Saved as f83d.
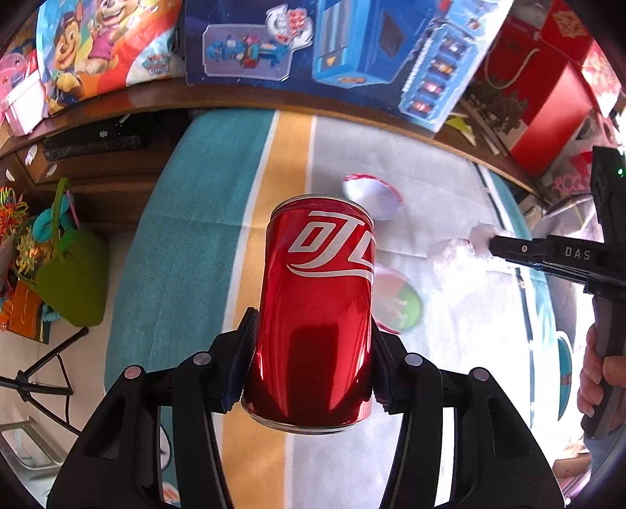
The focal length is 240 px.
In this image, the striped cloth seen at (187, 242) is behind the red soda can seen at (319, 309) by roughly ten centimetres.
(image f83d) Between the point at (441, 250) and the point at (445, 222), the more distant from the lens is the point at (445, 222).
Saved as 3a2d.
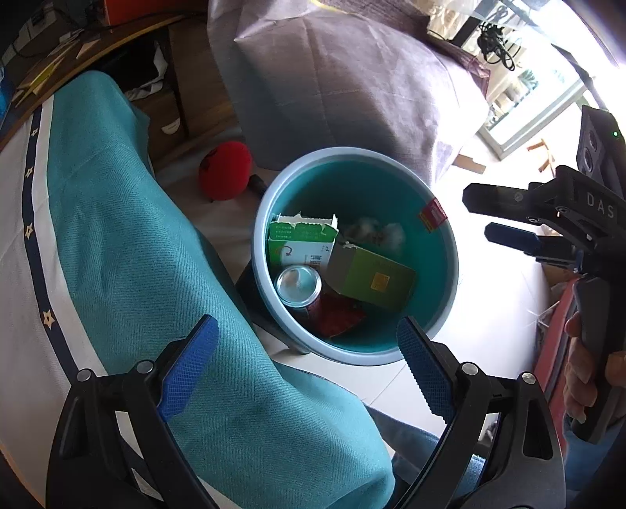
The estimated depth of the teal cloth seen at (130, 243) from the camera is thirteen centimetres.
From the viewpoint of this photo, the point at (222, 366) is twelve centimetres away.
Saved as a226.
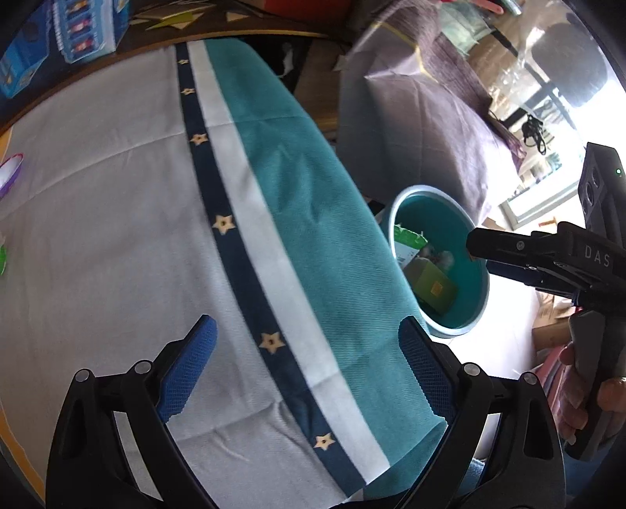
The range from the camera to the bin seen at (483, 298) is thirty-one centimetres.
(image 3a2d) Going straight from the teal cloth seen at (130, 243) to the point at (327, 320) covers twenty-six centimetres.
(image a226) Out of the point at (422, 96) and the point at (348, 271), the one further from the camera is the point at (422, 96).
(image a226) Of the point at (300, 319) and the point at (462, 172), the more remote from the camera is the point at (462, 172).
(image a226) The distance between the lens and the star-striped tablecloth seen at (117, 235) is fourteen centimetres.
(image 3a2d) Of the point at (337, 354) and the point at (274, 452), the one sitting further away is the point at (337, 354).
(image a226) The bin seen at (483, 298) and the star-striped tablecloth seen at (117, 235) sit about forty-seven centimetres from each other.
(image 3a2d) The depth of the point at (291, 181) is twenty-four centimetres.
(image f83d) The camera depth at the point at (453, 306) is twenty-one centimetres.
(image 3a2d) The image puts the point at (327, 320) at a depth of thirty-three centimetres.
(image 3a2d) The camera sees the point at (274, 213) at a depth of twenty-four centimetres.
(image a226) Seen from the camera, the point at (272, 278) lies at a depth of seventeen centimetres.
